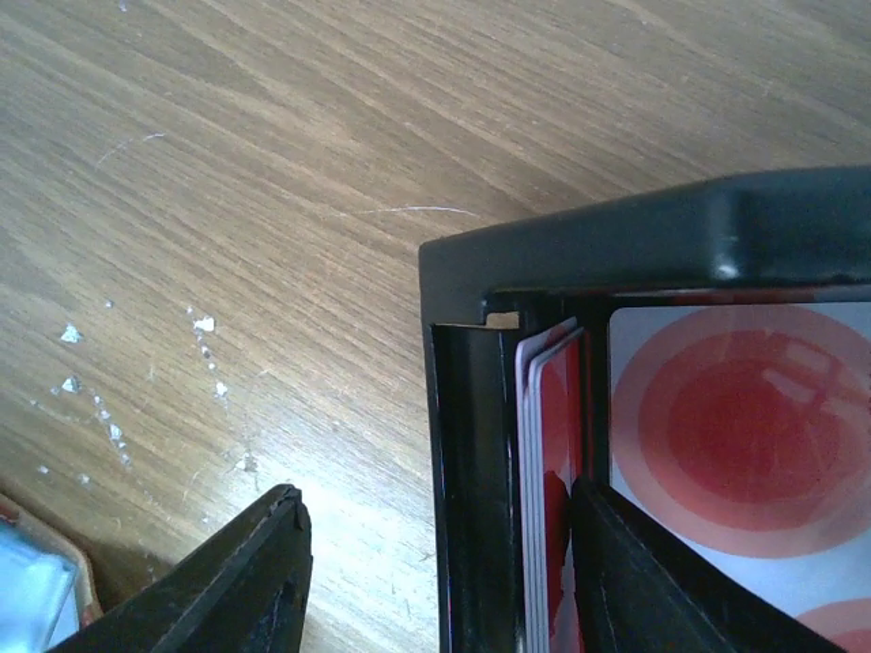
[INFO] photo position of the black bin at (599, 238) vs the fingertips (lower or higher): higher
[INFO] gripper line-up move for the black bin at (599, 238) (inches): right 0.7 and up 2.2
